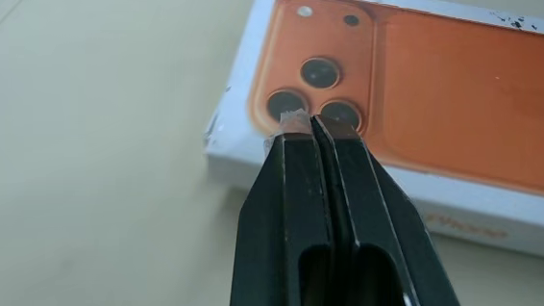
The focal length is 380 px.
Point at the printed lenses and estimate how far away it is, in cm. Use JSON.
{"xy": [320, 86], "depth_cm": 13.9}
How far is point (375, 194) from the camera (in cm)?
6.4
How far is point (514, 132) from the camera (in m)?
0.129
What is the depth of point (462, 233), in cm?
12.7
